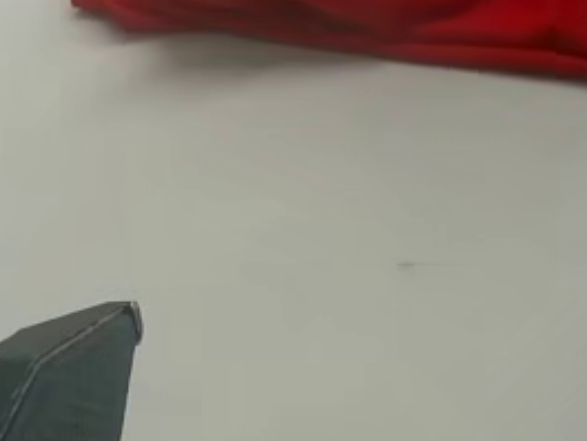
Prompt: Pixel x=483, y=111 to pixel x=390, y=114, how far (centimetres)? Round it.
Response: roughly 3 cm

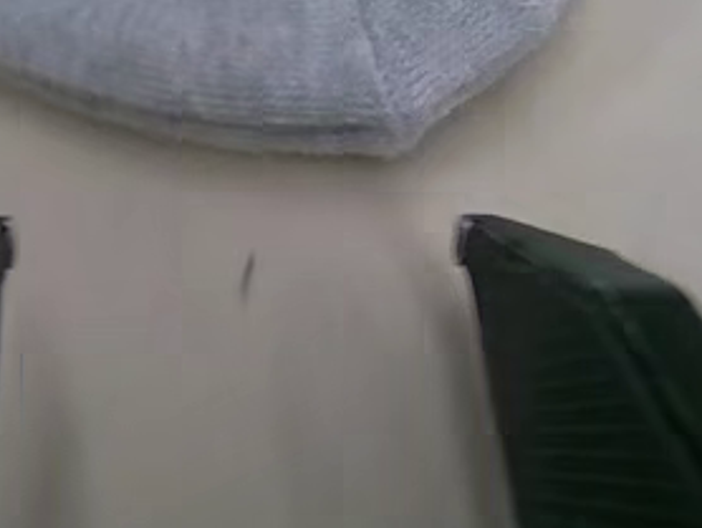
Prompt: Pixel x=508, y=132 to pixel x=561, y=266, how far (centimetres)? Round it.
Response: roughly 3 cm

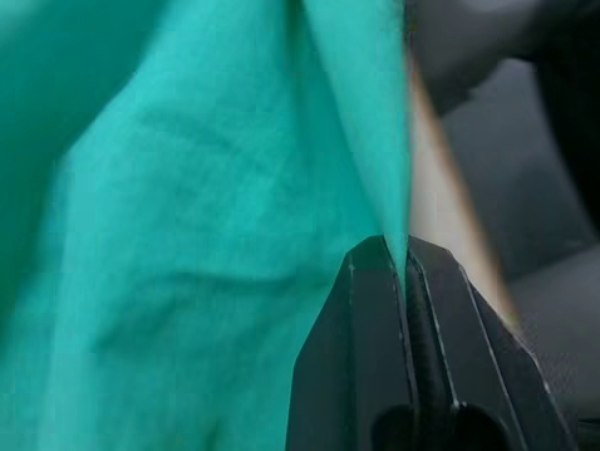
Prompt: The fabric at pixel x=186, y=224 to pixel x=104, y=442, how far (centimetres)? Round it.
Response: roughly 4 cm

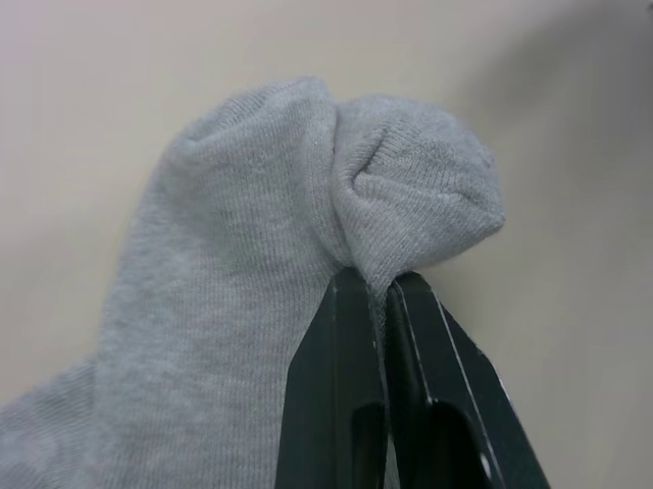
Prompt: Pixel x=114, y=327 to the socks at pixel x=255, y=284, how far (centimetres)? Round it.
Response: roughly 4 cm

